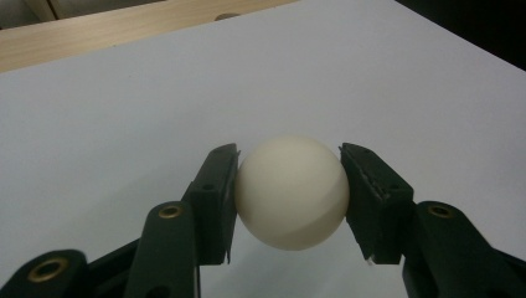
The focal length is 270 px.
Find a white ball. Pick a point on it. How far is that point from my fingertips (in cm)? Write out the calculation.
Where the fingertips would meet: pixel (286, 167), depth ≈ 11.4 cm
White ball: pixel (290, 179), depth ≈ 7.6 cm
Forward = object depth − fingertip depth = 7.6 − 11.4 = -3.8 cm
Right of the fingertips ≈ -0.2 cm
Down from the fingertips ≈ 0.1 cm
Total distance = √(forward² + right² + down²) = √((-3.8)² + (-0.2)² + 0.1²) = 3.8 cm
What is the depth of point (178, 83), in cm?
23.2
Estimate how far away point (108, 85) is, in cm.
21.9
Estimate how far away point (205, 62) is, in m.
0.26
